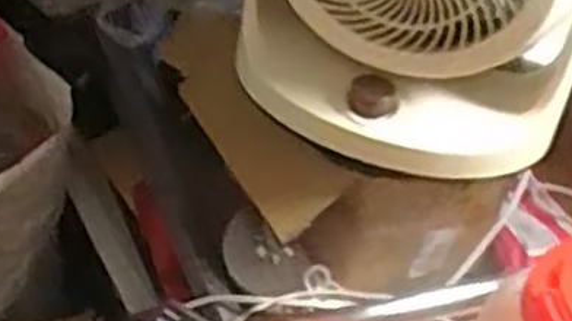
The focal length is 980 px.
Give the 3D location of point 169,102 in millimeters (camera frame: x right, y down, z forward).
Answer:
(-130, -64, 1092)

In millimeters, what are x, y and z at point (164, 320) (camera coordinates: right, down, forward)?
(-82, 107, 665)

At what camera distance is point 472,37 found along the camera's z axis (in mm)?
682

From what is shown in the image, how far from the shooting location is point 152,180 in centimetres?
114.5

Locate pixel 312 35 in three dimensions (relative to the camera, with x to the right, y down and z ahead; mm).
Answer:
(20, -93, 737)

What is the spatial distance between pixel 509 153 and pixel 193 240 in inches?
18.48

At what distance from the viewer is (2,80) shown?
3.351 ft

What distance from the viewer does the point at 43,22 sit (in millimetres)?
1081

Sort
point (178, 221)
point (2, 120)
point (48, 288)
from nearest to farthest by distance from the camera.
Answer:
point (2, 120) → point (178, 221) → point (48, 288)

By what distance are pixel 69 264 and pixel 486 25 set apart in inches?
31.86

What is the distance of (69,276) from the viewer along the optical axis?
1.33 m

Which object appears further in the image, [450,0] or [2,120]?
[2,120]

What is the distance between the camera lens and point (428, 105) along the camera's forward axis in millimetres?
739

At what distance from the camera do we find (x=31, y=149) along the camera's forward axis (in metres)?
1.01

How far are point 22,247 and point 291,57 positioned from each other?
491mm

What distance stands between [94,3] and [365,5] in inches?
16.99

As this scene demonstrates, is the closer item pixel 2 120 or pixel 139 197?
pixel 2 120

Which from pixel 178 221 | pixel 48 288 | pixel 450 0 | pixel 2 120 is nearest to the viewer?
pixel 450 0

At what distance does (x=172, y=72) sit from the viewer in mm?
1069

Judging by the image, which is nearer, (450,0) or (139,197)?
(450,0)

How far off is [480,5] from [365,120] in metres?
0.12

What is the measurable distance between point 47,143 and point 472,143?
457 mm

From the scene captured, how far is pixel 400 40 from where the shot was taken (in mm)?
692
